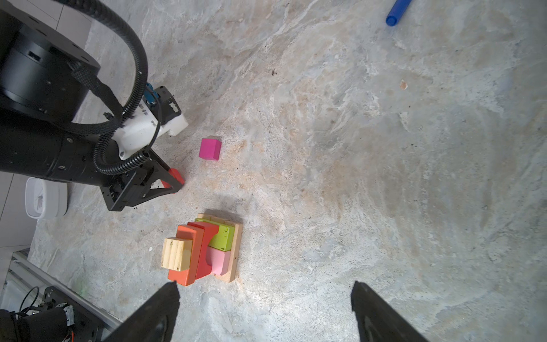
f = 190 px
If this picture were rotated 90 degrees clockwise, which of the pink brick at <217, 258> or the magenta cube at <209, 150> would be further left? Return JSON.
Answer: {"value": "the pink brick"}
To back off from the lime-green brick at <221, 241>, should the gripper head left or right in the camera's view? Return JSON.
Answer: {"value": "right"}
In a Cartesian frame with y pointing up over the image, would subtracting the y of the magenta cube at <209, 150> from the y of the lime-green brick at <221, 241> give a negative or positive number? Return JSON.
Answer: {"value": "negative"}
